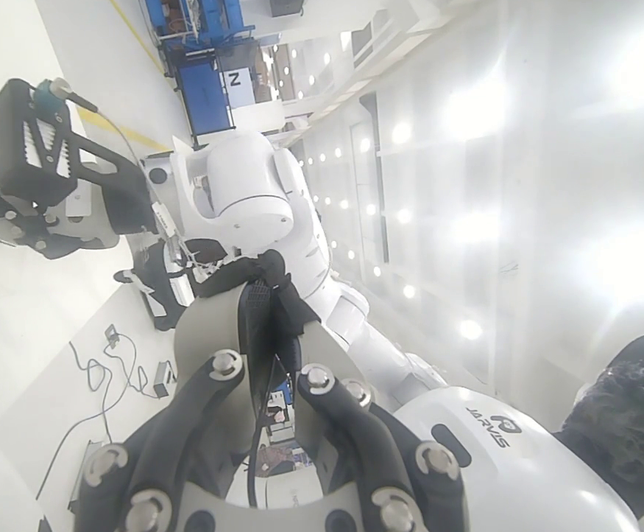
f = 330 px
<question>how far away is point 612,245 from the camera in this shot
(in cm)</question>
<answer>242.5 centimeters</answer>
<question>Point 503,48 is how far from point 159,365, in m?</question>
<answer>3.627 meters</answer>
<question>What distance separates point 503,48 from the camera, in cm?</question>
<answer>305.0 centimeters</answer>
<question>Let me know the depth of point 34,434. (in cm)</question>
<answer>97.0 centimeters</answer>
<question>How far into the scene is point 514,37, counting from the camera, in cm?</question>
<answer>296.3 centimeters</answer>
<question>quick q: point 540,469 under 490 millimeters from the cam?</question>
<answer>Yes</answer>
